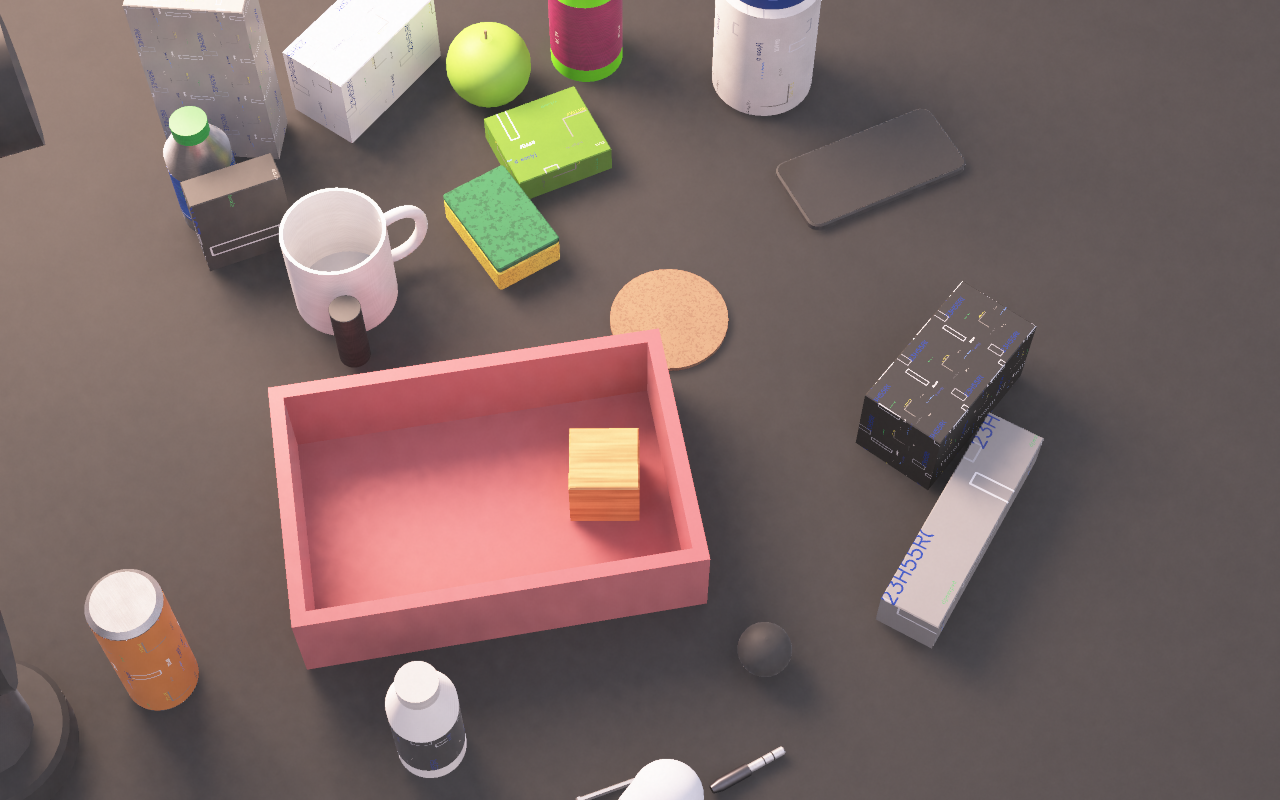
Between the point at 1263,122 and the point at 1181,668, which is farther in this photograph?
the point at 1263,122

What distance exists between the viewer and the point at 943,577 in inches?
56.64

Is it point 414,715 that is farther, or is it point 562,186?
point 562,186

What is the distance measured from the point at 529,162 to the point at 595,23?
0.133 m

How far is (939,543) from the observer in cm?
145.3

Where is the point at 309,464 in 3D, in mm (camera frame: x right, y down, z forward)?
(-257, 50, 1526)

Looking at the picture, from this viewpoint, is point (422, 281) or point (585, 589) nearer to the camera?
point (585, 589)

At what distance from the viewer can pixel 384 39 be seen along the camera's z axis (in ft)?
5.416

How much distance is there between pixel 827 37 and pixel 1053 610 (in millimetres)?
578

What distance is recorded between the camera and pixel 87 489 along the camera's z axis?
151.7 centimetres

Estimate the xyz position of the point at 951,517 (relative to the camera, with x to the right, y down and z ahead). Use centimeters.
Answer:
(23.3, 8.8, 146.4)

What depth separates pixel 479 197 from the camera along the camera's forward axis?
5.322 ft

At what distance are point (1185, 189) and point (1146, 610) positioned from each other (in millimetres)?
401

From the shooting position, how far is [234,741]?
141.3 cm

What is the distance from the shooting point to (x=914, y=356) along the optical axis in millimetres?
1493

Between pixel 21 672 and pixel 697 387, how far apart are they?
1.819 ft

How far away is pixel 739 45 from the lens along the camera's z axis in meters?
1.632
